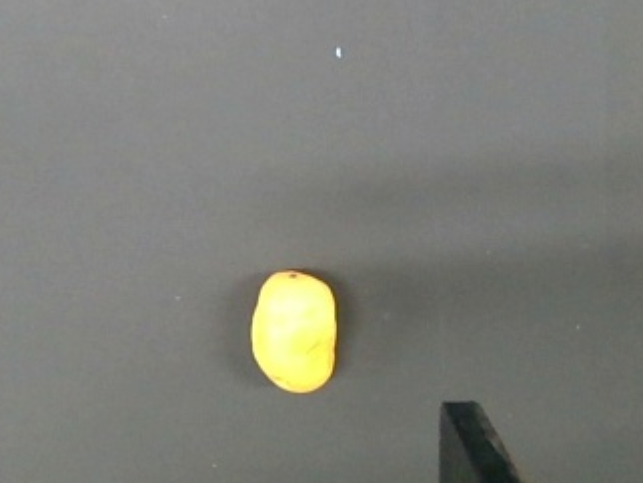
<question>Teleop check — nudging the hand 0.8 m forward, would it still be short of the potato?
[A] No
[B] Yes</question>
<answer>A</answer>
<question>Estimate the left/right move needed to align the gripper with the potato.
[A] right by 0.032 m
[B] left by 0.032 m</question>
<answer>A</answer>
